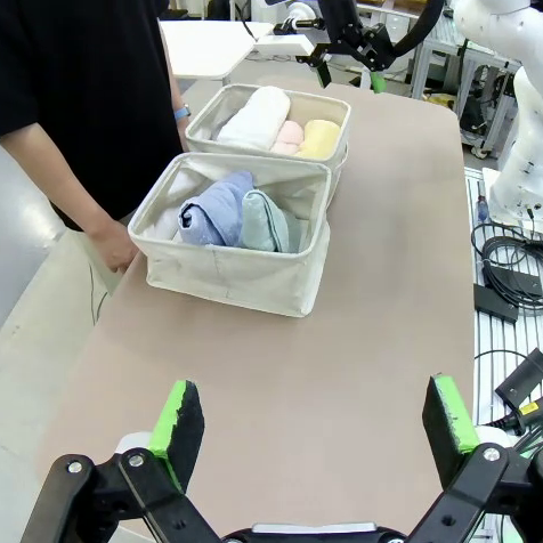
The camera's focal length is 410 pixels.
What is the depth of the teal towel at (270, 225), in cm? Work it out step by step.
Real size ≈ 6.8 cm
Edge pixels: (269, 251), (272, 201)
Size in the image = √((272 − 269)² + (251 − 201)²) = 50 px
Distance from the camera = focal length × real size ÷ size in the image = 410 × 6.8 ÷ 50 = 55.8 cm
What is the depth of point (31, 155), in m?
0.56
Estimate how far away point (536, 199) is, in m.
0.98
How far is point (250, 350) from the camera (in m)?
0.60
